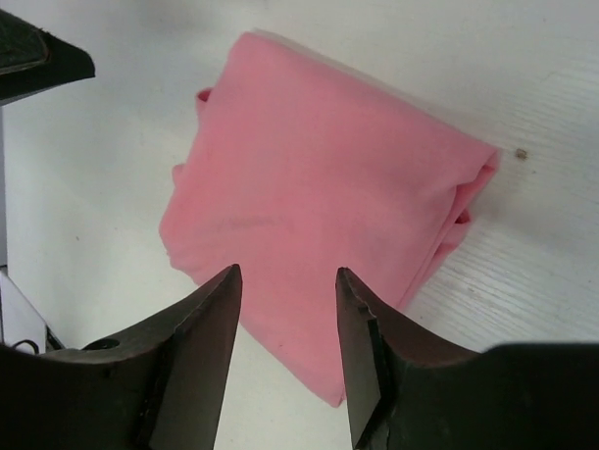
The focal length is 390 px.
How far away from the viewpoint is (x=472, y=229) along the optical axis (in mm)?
219

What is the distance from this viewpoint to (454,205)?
20.1cm

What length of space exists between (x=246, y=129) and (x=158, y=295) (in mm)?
240

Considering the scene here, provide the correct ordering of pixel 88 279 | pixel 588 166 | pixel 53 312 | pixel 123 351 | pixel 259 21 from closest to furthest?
pixel 123 351 → pixel 588 166 → pixel 259 21 → pixel 88 279 → pixel 53 312

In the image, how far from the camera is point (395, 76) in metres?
0.232

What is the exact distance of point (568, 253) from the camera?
19.2 centimetres

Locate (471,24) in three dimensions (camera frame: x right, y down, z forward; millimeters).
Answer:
(91, -107, 203)

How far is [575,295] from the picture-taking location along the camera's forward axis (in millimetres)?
193

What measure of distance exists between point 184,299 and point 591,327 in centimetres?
20.2

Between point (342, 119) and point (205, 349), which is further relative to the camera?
point (342, 119)

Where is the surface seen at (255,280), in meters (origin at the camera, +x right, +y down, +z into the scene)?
(-0.034, 0.043, 0.294)

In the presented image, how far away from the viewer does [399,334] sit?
0.268ft

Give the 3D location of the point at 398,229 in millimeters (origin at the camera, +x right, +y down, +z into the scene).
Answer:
(57, 3, 222)

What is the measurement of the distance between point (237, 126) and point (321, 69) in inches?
2.88

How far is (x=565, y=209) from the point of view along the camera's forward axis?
0.624ft

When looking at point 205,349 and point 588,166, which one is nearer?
point 205,349

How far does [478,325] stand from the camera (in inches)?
8.82

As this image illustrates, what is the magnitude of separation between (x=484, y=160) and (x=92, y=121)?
1.421 feet

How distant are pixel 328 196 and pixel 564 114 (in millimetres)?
132

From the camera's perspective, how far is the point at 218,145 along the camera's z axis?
0.293 meters

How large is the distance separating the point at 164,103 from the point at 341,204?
8.77 inches

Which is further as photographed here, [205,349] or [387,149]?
[387,149]

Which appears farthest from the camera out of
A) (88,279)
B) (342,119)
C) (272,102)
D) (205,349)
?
(88,279)
